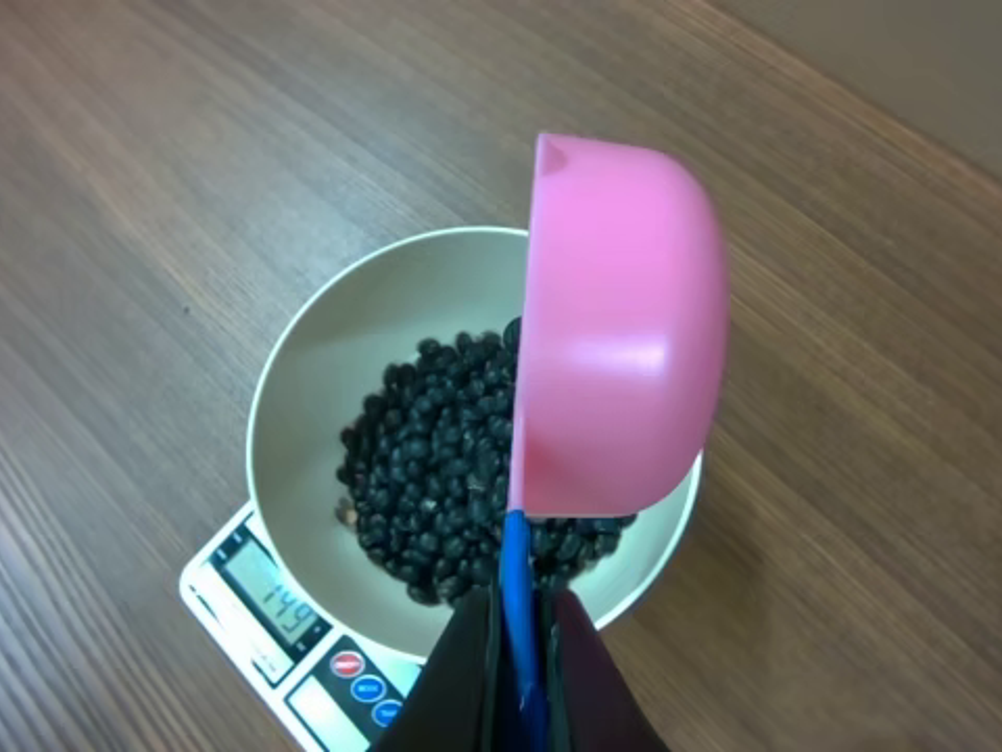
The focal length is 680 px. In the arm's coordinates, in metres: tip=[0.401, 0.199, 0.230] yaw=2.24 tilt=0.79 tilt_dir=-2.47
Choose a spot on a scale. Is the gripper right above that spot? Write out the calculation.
Scale: at (332, 682)
Where the gripper would land: (527, 631)
Gap right in the image ~ -0.086 m
Gap up in the image ~ -0.021 m
Image right, in the arm's axes = (cos(yaw), sin(yaw)) = (cos(2.24), sin(2.24)) = (-0.620, 0.784)
Image up, in the arm's axes = (-sin(yaw), cos(yaw)) = (-0.784, -0.620)
Move = gap right * image right + gap up * image up = -0.086 * (-0.620, 0.784) + (-0.021) * (-0.784, -0.620) = (0.070, -0.054) m
Goal = tip + move = (0.401, 0.199) + (0.070, -0.054) = (0.471, 0.145) m
Distance to move = sqrt(0.070**2 + (-0.054)**2) = 0.088 m
Lined up (within 0.02 m)? 0.088 >= 0.02, so no
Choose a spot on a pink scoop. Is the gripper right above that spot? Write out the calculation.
Pink scoop: at (625, 322)
Where the gripper would land: (527, 631)
Gap right in the image ~ 0.014 m
Gap up in the image ~ 0.039 m
Image right, in the arm's axes = (cos(yaw), sin(yaw)) = (cos(2.24), sin(2.24)) = (-0.620, 0.784)
Image up, in the arm's axes = (-sin(yaw), cos(yaw)) = (-0.784, -0.620)
Move = gap right * image right + gap up * image up = 0.014 * (-0.620, 0.784) + 0.039 * (-0.784, -0.620) = (-0.039, -0.013) m
Goal = tip + move = (0.401, 0.199) + (-0.039, -0.013) = (0.362, 0.186) m
Distance to move = sqrt((-0.039)**2 + (-0.013)**2) = 0.041 m
Lined up (within 0.02 m)? 0.041 >= 0.02, so no
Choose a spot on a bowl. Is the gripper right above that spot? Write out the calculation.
Bowl: at (439, 285)
Where the gripper would land: (527, 631)
Gap right in the image ~ -0.039 m
Gap up in the image ~ 0.142 m
Image right, in the arm's axes = (cos(yaw), sin(yaw)) = (cos(2.24), sin(2.24)) = (-0.620, 0.784)
Image up, in the arm's axes = (-sin(yaw), cos(yaw)) = (-0.784, -0.620)
Move = gap right * image right + gap up * image up = -0.039 * (-0.620, 0.784) + 0.142 * (-0.784, -0.620) = (-0.087, -0.119) m
Goal = tip + move = (0.401, 0.199) + (-0.087, -0.119) = (0.314, 0.080) m
Distance to move = sqrt((-0.087)**2 + (-0.119)**2) = 0.147 m
Lined up (within 0.02 m)? 0.147 >= 0.02, so no
